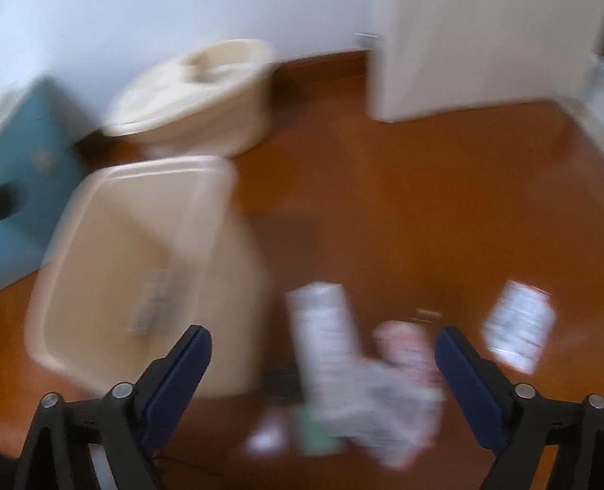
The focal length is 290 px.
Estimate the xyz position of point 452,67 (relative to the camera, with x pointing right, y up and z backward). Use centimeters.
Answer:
(32.5, 39.8, -49.5)

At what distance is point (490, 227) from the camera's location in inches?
17.67

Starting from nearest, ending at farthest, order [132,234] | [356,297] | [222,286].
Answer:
1. [222,286]
2. [132,234]
3. [356,297]

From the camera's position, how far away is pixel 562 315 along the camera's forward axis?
13.75 inches

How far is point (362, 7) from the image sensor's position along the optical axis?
0.55 metres

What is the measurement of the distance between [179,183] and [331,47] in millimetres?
640

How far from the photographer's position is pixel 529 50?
18.22 inches

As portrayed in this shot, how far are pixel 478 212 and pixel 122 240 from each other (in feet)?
1.91

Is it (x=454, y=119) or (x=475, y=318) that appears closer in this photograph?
(x=475, y=318)

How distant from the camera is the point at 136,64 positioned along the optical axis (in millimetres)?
551

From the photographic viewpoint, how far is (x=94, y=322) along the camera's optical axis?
0.29m

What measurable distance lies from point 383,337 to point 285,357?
0.472 ft

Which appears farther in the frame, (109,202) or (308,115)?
(308,115)

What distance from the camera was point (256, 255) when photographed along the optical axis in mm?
482

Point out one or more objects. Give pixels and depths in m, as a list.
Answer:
- bin (136, 217): 0.319 m

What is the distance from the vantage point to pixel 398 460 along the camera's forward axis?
30.3 cm

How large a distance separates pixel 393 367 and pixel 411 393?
4.7cm

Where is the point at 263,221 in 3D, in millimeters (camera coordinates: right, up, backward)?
(-69, 41, -512)
